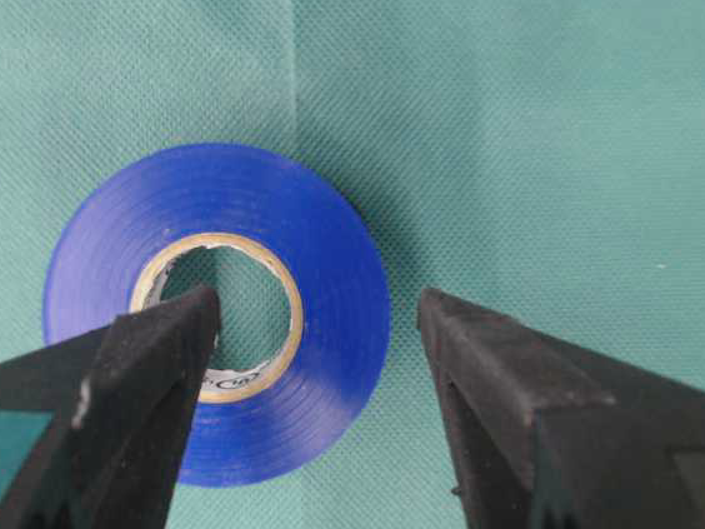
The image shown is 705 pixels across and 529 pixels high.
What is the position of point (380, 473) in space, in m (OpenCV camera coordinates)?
(0.007, 0.050, 0.195)

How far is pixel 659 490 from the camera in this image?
7.9cm

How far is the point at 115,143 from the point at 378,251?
6.6 centimetres

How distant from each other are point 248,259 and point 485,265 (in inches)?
2.21

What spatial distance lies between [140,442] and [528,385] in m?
0.060

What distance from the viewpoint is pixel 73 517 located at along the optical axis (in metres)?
0.085

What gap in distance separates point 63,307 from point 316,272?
0.055m

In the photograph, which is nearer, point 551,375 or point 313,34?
point 551,375

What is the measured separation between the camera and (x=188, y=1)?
0.614ft

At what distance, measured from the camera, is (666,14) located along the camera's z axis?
190 millimetres

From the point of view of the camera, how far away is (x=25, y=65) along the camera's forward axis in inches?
7.35

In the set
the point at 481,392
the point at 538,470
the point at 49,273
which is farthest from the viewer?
the point at 49,273

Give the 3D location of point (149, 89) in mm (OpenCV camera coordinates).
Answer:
(-47, -41, 188)

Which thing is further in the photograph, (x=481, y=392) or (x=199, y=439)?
(x=199, y=439)

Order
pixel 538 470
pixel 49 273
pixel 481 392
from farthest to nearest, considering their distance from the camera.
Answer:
1. pixel 49 273
2. pixel 481 392
3. pixel 538 470

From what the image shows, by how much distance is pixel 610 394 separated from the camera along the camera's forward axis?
0.309ft

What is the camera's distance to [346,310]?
0.175 m

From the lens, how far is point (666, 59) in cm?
19.1

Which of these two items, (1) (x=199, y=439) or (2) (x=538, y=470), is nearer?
(2) (x=538, y=470)

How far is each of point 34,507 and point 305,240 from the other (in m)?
0.103

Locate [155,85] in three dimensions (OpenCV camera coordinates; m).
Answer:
(-0.046, -0.041, 0.188)

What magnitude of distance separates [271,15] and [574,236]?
0.088m

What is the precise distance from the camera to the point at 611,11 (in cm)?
19.0
